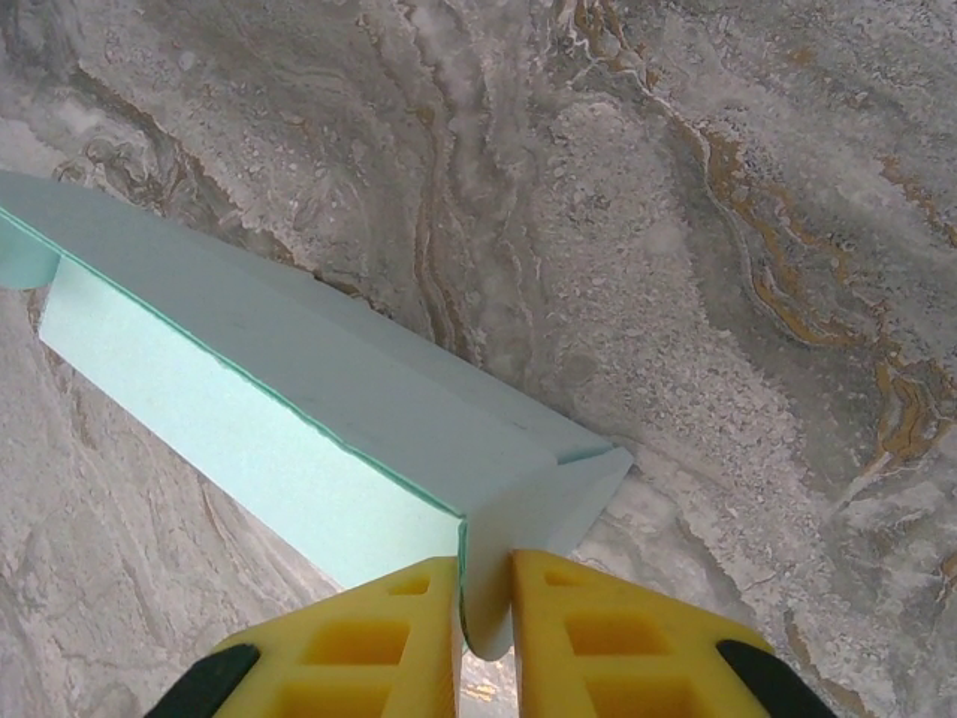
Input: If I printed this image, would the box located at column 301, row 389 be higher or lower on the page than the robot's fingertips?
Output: higher
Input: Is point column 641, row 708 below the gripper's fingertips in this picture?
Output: yes
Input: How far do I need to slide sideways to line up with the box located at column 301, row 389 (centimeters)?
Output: 3.2 cm left
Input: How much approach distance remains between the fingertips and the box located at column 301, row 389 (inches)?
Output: ~0.8 in
